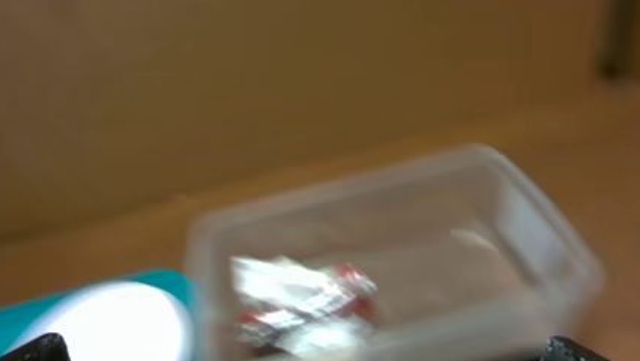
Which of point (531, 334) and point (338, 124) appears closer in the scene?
point (531, 334)

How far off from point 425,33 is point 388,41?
0.050m

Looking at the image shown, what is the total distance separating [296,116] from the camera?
666 mm

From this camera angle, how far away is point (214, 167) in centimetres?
68.7

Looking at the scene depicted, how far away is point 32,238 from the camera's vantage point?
2.277 ft

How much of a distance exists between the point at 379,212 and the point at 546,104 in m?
0.369

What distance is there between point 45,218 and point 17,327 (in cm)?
17.8

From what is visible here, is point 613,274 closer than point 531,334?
No

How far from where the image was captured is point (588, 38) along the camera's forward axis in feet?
2.247

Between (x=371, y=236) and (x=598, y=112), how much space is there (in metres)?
0.393

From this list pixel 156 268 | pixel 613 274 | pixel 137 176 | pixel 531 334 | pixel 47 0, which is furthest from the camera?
pixel 137 176

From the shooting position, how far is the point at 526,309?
364 millimetres

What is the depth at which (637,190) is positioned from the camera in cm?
55.9

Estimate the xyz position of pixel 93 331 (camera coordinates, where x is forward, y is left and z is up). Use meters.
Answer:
(0.522, 0.248, -0.166)

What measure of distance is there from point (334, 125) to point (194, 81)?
200 mm

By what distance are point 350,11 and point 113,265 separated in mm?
440

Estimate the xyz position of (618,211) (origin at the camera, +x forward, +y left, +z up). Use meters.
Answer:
(0.540, -0.325, -0.034)

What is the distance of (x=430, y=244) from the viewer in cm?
55.0

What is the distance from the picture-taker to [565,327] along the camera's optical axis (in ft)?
1.335

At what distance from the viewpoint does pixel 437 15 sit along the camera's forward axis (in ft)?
2.043

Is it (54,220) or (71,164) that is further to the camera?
(54,220)

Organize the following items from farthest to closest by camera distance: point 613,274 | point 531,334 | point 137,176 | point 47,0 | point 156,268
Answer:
point 137,176 > point 156,268 > point 47,0 > point 613,274 > point 531,334

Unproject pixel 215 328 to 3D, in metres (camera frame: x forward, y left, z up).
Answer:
(0.407, 0.088, -0.125)
